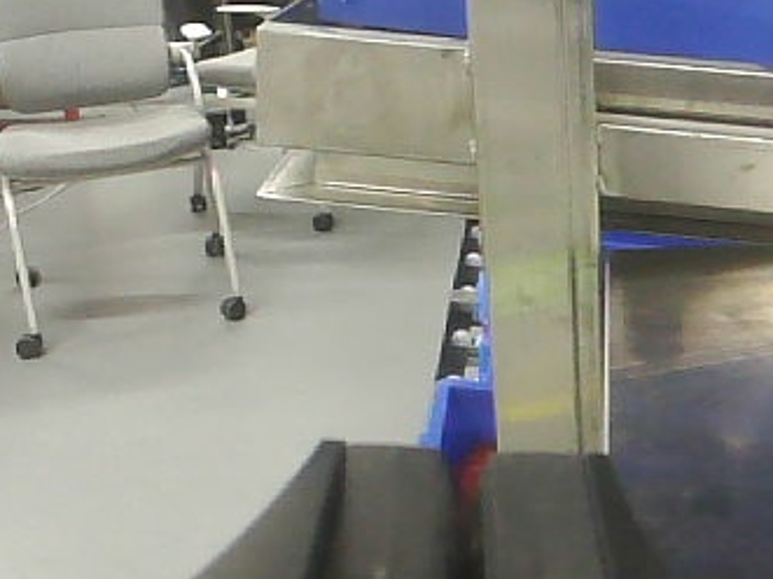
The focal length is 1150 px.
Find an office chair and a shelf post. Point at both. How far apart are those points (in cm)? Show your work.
Office chair: at (87, 73), depth ~ 249.8 cm
Shelf post: at (526, 96), depth ~ 59.9 cm
Difference in the image plane ~ 85.1 cm
Depth difference = 249.8 - 59.9 = 189.9 cm
Distance = sqrt(difference in the image plane**2 + depth difference**2) = sqrt(85.1**2 + 189.9**2) = 208.1 cm
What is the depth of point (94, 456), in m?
1.99
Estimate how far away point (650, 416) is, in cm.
45.3
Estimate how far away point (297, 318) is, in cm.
251.4
